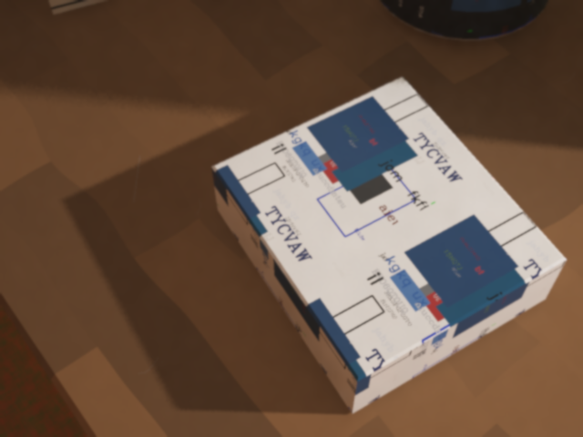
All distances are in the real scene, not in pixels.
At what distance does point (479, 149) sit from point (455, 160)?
39 millimetres

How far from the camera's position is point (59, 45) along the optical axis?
1.075 ft

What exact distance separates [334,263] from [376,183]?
32mm

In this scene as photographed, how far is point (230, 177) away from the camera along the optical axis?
0.853 feet

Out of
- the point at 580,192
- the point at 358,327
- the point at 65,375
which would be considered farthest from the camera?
the point at 580,192

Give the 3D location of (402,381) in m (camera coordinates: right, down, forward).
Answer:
(0.033, 0.048, 0.248)

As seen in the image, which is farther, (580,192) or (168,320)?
(580,192)

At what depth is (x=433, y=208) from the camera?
0.25 metres

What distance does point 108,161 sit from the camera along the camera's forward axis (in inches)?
11.68

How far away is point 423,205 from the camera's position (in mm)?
254

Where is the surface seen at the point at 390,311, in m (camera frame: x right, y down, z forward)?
(0.028, 0.026, 0.235)

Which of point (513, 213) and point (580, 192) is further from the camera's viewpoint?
point (580, 192)

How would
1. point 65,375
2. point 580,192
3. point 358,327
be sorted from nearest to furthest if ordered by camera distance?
point 358,327 < point 65,375 < point 580,192

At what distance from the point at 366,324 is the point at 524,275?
0.05 metres

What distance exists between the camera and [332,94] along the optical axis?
31.3 centimetres

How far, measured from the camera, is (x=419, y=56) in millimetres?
323

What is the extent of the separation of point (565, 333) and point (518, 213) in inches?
1.63

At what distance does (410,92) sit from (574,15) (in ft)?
0.33

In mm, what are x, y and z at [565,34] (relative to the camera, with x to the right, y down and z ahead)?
(108, -72, 329)

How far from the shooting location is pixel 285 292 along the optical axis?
251mm

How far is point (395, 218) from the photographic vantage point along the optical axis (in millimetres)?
251

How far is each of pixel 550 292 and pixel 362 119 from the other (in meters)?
0.08

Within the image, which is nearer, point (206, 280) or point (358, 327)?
point (358, 327)
